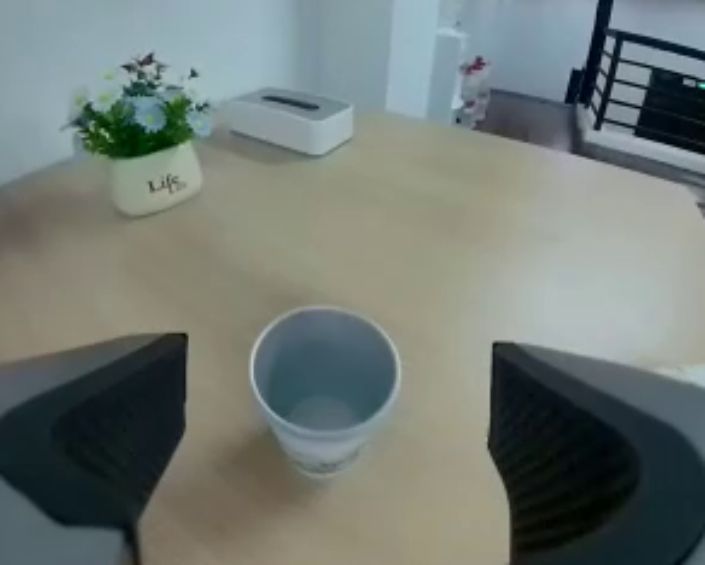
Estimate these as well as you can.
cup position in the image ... (x=329, y=385)
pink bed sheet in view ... No
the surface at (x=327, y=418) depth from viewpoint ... 26 cm
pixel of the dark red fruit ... Not found
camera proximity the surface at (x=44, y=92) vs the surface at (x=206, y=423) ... The surface at (x=206, y=423)
